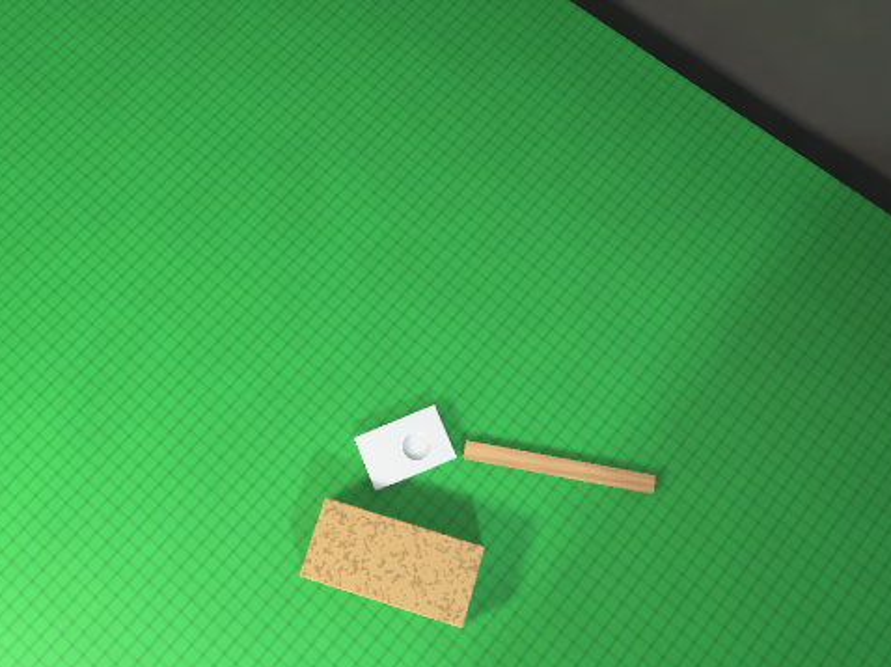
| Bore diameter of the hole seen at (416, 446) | 2.5 centimetres |
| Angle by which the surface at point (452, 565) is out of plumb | 90° |
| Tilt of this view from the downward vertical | 16° |
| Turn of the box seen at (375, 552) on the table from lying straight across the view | 17° |
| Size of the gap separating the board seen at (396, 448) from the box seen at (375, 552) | 1.8 centimetres |
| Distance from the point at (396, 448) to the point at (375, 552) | 9.0 centimetres |
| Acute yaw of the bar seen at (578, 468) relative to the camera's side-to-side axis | 10° |
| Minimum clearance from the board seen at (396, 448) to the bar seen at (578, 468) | 0.6 centimetres |
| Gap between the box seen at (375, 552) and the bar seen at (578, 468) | 6.7 centimetres |
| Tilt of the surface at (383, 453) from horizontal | 0° |
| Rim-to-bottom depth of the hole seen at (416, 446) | 0.3 centimetres |
